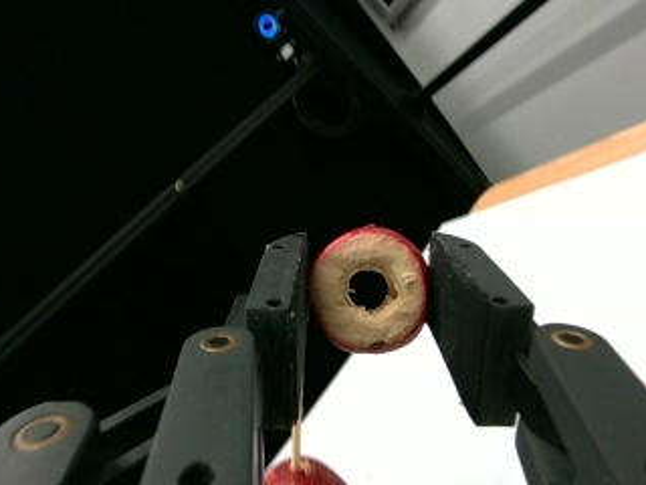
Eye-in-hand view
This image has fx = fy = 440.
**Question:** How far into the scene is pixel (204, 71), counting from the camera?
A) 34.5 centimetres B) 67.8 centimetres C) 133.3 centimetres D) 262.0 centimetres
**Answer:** C

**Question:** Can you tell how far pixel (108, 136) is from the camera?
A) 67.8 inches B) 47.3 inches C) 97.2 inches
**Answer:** B

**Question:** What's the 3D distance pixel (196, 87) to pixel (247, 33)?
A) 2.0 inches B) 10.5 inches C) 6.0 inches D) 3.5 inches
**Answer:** B

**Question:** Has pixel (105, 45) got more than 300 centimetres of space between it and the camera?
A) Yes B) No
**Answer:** B

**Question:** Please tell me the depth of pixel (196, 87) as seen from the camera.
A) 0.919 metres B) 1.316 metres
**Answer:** B

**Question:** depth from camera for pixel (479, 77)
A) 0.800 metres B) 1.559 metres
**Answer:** B

